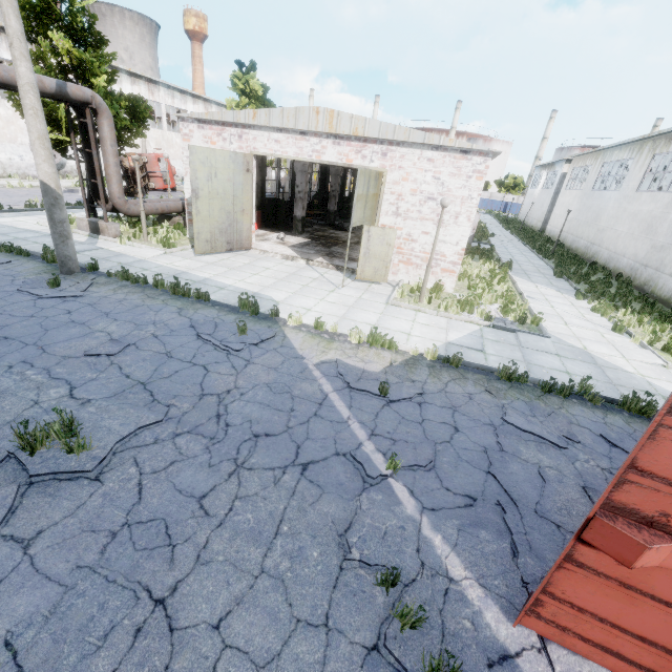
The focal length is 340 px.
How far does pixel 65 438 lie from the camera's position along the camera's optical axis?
4.23 m

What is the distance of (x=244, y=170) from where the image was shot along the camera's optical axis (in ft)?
45.0

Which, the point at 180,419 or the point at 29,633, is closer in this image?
the point at 29,633

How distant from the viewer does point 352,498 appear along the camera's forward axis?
174 inches

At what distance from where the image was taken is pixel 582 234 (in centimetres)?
2747

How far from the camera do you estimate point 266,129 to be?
13250 mm

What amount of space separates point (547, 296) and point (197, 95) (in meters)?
46.3

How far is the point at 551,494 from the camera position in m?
4.84

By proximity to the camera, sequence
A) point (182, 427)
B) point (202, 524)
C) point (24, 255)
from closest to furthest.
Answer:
1. point (202, 524)
2. point (182, 427)
3. point (24, 255)

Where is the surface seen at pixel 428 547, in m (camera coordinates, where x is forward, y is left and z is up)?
(3.94, -1.09, -2.48)

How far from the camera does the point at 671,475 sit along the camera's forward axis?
229 cm

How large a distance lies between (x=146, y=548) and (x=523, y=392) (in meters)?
7.20

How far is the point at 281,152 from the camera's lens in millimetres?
13406

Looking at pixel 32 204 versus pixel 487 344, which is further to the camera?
pixel 32 204

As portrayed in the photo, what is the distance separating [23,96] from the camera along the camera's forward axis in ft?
26.8

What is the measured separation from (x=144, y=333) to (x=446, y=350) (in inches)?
287

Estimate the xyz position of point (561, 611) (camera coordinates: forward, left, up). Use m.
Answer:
(3.07, -2.06, -2.52)

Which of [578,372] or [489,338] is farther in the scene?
[489,338]

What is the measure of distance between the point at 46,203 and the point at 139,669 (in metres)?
11.1

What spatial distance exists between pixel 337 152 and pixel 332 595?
1340cm

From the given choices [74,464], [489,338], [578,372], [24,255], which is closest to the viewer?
[74,464]

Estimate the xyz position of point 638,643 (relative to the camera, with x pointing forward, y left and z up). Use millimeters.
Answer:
(2826, -2548, -2583)

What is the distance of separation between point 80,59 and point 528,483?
2001 cm
